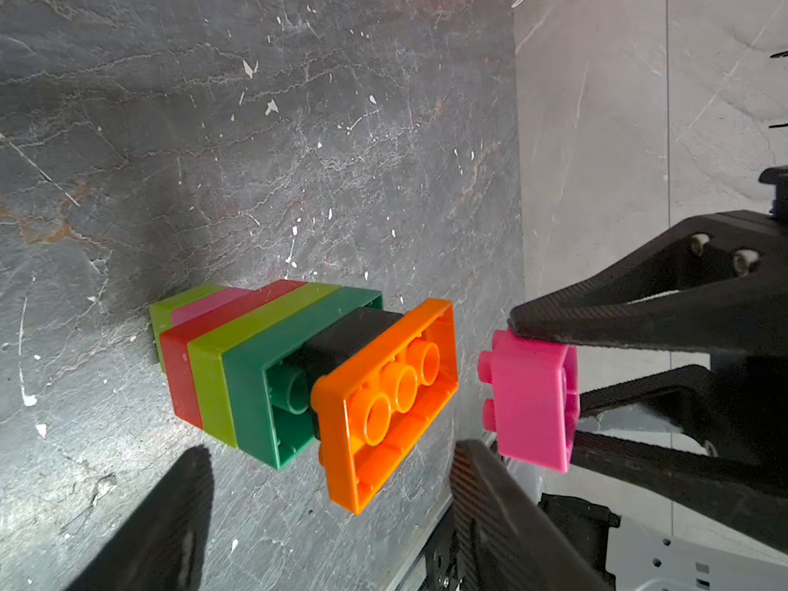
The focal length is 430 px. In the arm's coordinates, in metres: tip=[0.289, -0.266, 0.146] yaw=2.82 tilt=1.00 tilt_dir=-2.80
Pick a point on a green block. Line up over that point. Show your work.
Green block: pixel (253, 368)
Spot straight below the gripper: (88, 377)
Gap right in the picture ≈ 0.004 m
Gap up in the picture ≈ 0.017 m
Picture right, in the arm's axes = (cos(yaw), sin(yaw)) = (cos(2.82), sin(2.82)) = (-0.949, 0.316)
Picture up, in the arm's axes = (-sin(yaw), cos(yaw)) = (-0.316, -0.949)
Move = gap right × picture right + gap up × picture up = 0.004 × (-0.949, 0.316) + 0.017 × (-0.316, -0.949) = (-0.009, -0.015) m
Target = tip + move = (0.289, -0.266) + (-0.009, -0.015) = (0.280, -0.281) m
Distance to move = √((-0.009)² + (-0.015)²) = 0.017 m
Lined up before moving (within 0.02 m)? 0.017 < 0.02, so yes
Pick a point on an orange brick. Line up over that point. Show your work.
Orange brick: pixel (393, 403)
Spot straight below the gripper: (88, 377)
Gap right in the picture ≈ 0.027 m
Gap up in the picture ≈ 0.008 m, after correcting for the viewing angle (in raw pixels, the point is below the landing spot)
Picture right, in the arm's axes = (cos(yaw), sin(yaw)) = (cos(2.82), sin(2.82)) = (-0.949, 0.316)
Picture up, in the arm's axes = (-sin(yaw), cos(yaw)) = (-0.316, -0.949)
Move = gap right × picture right + gap up × picture up = 0.027 × (-0.949, 0.316) + 0.008 × (-0.316, -0.949) = (-0.028, 0.001) m
Target = tip + move = (0.289, -0.266) + (-0.028, 0.001) = (0.261, -0.265) m
Distance to move = √((-0.028)² + 0.001²) = 0.028 m
Lined up before moving (within 0.02 m)? 0.028 ≥ 0.02, so no
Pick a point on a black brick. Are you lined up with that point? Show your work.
Black brick: pixel (346, 339)
Spot straight below the gripper: (88, 377)
Gap right in the picture ≈ 0.027 m
Gap up in the picture ≈ 0.023 m
Picture right, in the arm's axes = (cos(yaw), sin(yaw)) = (cos(2.82), sin(2.82)) = (-0.949, 0.316)
Picture up, in the arm's axes = (-sin(yaw), cos(yaw)) = (-0.316, -0.949)
Move = gap right × picture right + gap up × picture up = 0.027 × (-0.949, 0.316) + 0.023 × (-0.316, -0.949) = (-0.033, -0.013) m
Target = tip + move = (0.289, -0.266) + (-0.033, -0.013) = (0.256, -0.279) m
Distance to move = √((-0.033)² + (-0.013)²) = 0.035 m
Lined up (within 0.02 m)? 0.035 ≥ 0.02, so no
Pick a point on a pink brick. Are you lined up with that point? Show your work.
Pink brick: pixel (532, 400)
Spot straight below the gripper: (88, 377)
Gap right in the picture ≈ 0.058 m
Gap up in the picture ≈ 0.008 m, after correcting for the viewing angle (in raw pixels, the point is below the landing spot)
Picture right, in the arm's axes = (cos(yaw), sin(yaw)) = (cos(2.82), sin(2.82)) = (-0.949, 0.316)
Picture up, in the arm's axes = (-sin(yaw), cos(yaw)) = (-0.316, -0.949)
Move = gap right × picture right + gap up × picture up = 0.058 × (-0.949, 0.316) + 0.008 × (-0.316, -0.949) = (-0.058, 0.011) m
Target = tip + move = (0.289, -0.266) + (-0.058, 0.011) = (0.231, -0.255) m
Distance to move = √((-0.058)² + 0.011²) = 0.059 m
Lined up (within 0.02 m)? 0.059 ≥ 0.02, so no
